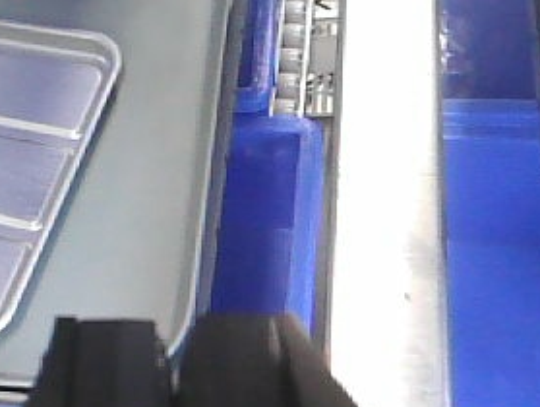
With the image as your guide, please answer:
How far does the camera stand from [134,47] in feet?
1.392

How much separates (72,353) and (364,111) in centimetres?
27.9

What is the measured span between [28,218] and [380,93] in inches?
5.85

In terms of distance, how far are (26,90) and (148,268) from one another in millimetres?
109

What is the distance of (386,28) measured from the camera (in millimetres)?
393

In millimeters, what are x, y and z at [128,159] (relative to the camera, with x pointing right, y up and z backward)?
(-59, 18, -392)

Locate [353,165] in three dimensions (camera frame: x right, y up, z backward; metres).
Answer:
(0.031, 0.014, -0.359)

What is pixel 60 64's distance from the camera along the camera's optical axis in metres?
0.419

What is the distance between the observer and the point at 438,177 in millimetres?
357

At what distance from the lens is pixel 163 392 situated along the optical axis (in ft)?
0.325

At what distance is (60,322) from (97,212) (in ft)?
0.898

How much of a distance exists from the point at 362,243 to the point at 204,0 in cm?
15.7

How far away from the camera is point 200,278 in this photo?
13.66 inches

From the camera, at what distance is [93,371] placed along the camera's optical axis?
100 millimetres

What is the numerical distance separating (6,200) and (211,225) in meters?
0.090

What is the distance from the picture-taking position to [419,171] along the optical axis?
0.357 metres

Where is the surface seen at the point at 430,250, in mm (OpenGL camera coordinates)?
(55, -16, -340)

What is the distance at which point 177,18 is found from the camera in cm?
43.2
